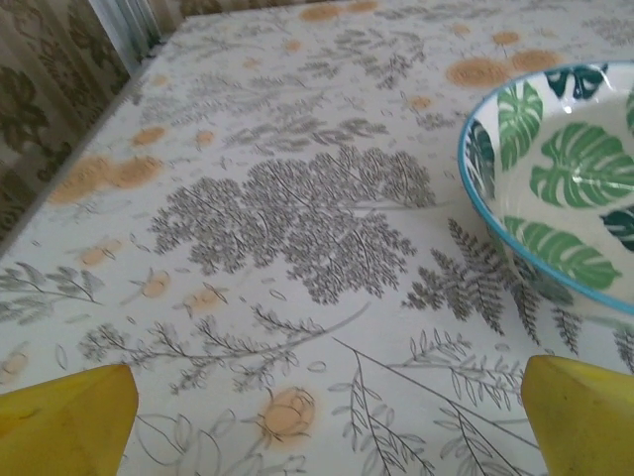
the green-patterned bowl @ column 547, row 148 alignment move from the gripper's centerline: right by 10.1 cm, up by 3.3 cm
fingertip plane to the green-patterned bowl: 10.5 cm
